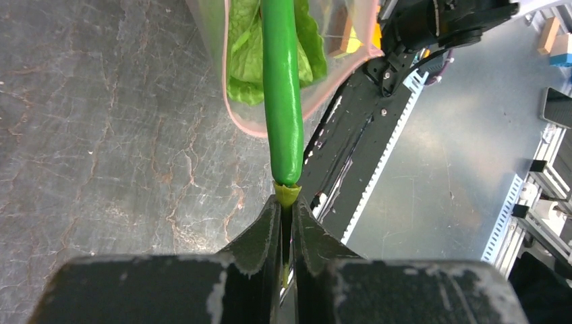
deeper of the spot at (246, 145) and the spot at (388, 100) ... The spot at (388, 100)
the spot at (474, 200) z-depth ... 0.57 m
the spot at (450, 73) depth from viewpoint ... 0.51 m
distance from camera to the spot at (425, 254) ... 0.52 m
depth to the spot at (336, 162) ... 0.42 m
the spot at (204, 42) z distance from camera ... 0.33 m
